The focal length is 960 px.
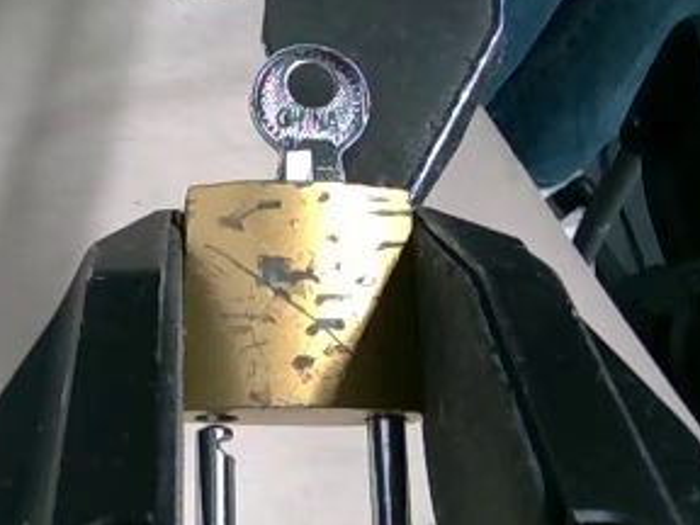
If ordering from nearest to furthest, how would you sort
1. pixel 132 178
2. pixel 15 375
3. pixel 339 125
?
pixel 15 375 < pixel 339 125 < pixel 132 178

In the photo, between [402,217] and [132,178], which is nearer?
[402,217]

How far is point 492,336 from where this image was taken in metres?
0.076

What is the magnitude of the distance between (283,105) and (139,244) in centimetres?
2.4

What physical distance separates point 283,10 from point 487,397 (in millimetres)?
61

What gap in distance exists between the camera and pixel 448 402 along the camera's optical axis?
3.38 inches

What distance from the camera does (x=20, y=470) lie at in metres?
0.065

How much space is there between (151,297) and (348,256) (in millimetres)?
23

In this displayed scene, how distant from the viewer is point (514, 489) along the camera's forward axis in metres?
0.070

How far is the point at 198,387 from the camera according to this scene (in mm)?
92

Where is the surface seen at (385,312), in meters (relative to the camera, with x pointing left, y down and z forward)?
(-0.003, 0.005, 0.094)

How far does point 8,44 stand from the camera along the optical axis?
0.865 ft

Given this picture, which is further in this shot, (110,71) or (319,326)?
(110,71)

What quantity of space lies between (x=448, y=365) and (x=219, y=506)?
0.029m

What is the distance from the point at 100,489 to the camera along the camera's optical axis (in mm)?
62

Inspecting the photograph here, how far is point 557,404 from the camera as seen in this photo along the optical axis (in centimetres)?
7.1

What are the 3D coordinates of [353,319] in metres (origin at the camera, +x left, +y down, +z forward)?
(0.000, 0.005, 0.093)

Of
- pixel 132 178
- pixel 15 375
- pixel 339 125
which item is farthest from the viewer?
pixel 132 178

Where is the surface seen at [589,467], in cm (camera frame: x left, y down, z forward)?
(-1.6, 1.3, 6.7)

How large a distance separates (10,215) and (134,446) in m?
0.185

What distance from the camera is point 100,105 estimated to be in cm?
26.6

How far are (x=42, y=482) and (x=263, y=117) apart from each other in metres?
0.050
